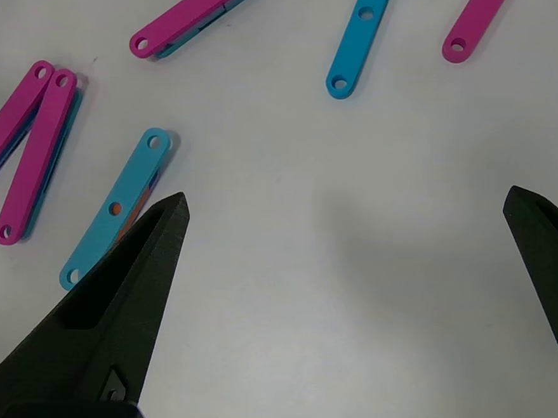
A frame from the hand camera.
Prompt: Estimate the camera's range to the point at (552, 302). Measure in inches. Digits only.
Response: 3.8

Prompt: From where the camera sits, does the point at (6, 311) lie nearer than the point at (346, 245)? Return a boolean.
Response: false

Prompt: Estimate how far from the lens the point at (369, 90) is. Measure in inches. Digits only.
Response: 10.3

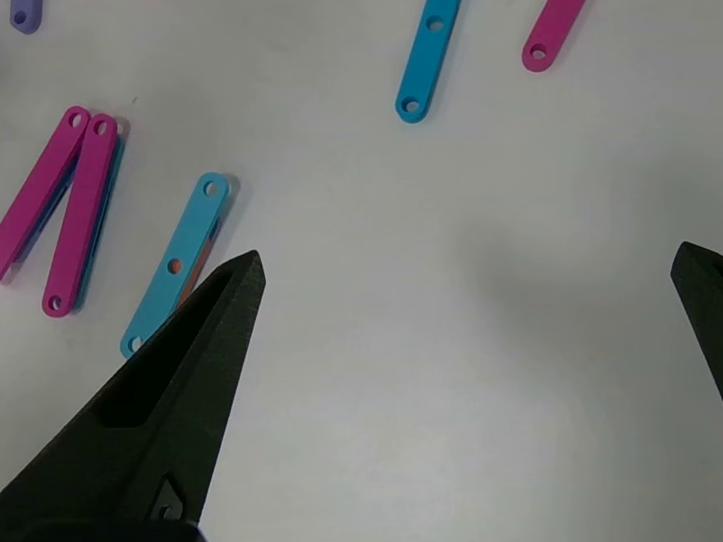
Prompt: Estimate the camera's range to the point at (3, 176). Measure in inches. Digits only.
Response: 15.4

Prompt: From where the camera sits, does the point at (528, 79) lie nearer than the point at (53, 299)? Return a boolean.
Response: true

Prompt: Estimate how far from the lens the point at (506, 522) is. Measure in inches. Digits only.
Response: 10.1

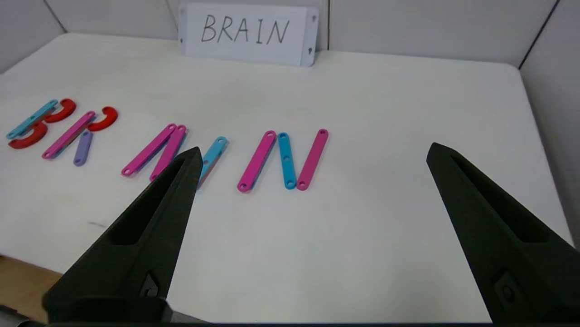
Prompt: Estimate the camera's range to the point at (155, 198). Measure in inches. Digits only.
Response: 3.8

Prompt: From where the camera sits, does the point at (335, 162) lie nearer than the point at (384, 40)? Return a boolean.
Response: true

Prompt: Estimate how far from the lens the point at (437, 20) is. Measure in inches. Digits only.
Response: 22.3

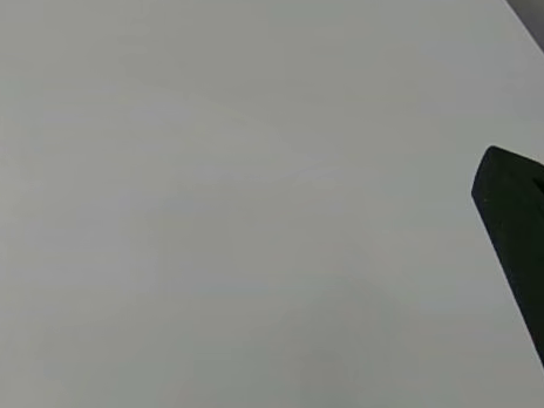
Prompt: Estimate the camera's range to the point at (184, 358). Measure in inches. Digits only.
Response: 10.4

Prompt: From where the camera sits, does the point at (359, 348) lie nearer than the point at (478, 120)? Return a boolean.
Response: true

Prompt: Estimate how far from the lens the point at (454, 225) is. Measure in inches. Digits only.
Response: 13.3

